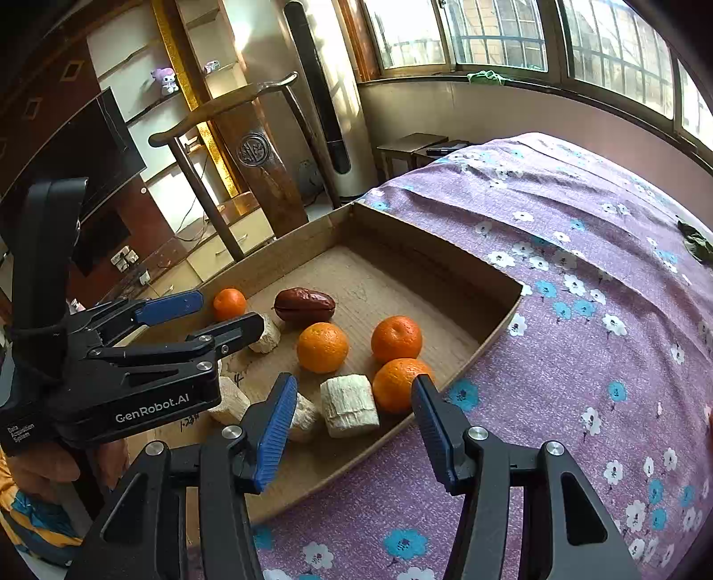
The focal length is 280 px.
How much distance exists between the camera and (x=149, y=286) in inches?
51.58

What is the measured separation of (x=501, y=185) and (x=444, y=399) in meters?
0.325

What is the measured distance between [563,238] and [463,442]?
0.932 feet

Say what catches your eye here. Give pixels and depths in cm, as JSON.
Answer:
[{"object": "cardboard box", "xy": [445, 243], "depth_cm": 20.6}, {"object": "red date", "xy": [304, 304], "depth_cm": 20.7}, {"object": "ribbed pale chunk", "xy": [350, 403], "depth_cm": 13.8}, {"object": "orange", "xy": [229, 304], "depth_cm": 23.2}]

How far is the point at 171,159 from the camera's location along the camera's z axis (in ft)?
4.434

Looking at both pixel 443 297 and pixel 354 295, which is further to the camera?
pixel 354 295

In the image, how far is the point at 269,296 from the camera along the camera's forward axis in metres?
0.262

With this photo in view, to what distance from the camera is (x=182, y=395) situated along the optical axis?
90mm

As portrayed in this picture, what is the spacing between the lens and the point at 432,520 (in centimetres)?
11.7

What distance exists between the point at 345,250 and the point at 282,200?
1.797ft

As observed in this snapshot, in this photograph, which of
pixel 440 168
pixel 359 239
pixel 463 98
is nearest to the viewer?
pixel 359 239

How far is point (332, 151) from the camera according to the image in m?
1.661

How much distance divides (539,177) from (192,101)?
76.14 inches

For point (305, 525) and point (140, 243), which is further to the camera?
point (140, 243)

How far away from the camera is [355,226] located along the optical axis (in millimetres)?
295

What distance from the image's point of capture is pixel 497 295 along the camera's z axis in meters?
0.182

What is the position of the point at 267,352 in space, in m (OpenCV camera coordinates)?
(-0.069, 0.036, 0.213)

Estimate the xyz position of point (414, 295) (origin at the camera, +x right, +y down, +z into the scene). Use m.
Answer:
(0.052, -0.010, 0.225)
